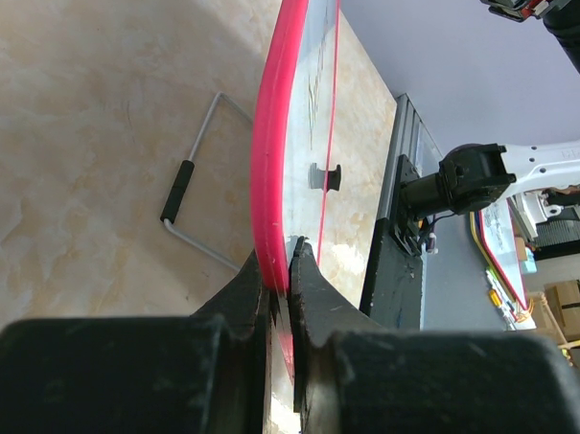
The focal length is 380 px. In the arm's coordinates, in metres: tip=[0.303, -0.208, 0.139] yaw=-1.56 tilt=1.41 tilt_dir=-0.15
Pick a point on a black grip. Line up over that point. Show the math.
Black grip: at (183, 177)
Where the gripper would land: (136, 301)
Offset right in the image ≈ 0.016 m
Offset up in the image ≈ 0.093 m
Image right, in the arm's axes = (cos(yaw), sin(yaw)) = (cos(-1.56), sin(-1.56)) = (0.011, -1.000)
Image up, in the arm's axes = (-sin(yaw), cos(yaw)) = (1.000, 0.011)
Move = offset right × image right + offset up × image up = 0.016 × (0.011, -1.000) + 0.093 × (1.000, 0.011) = (0.093, -0.015) m
Goal = tip + move = (0.303, -0.208) + (0.093, -0.015) = (0.396, -0.223) m
Distance to move = √(0.093² + (-0.015)²) = 0.094 m
Lined up before moving (within 0.02 m)? 0.094 ≥ 0.02, so no
